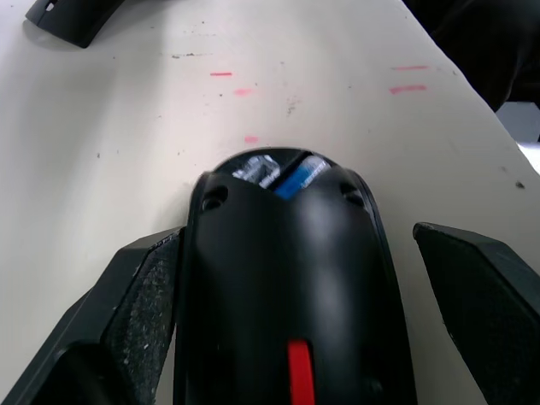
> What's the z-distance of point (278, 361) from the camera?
2.9 in
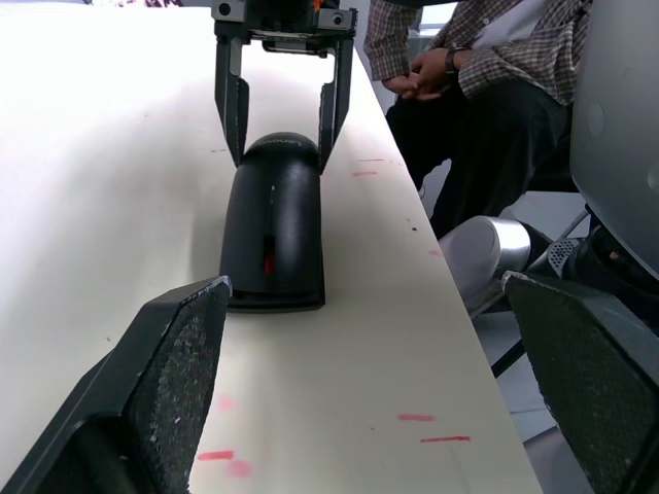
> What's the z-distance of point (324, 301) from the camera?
9.0 in
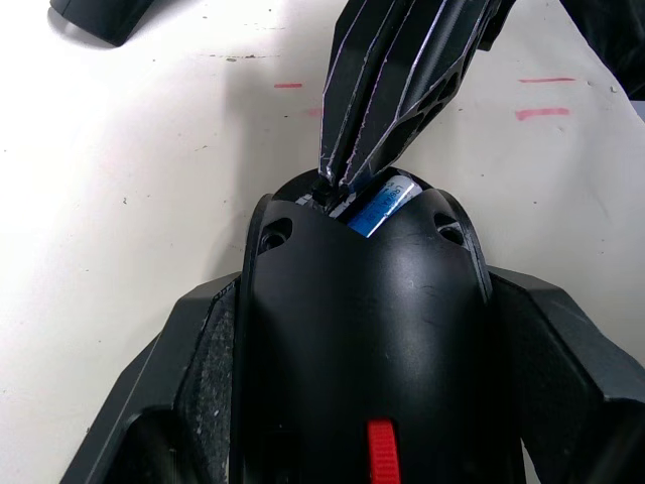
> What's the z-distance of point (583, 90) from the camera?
6.6 in
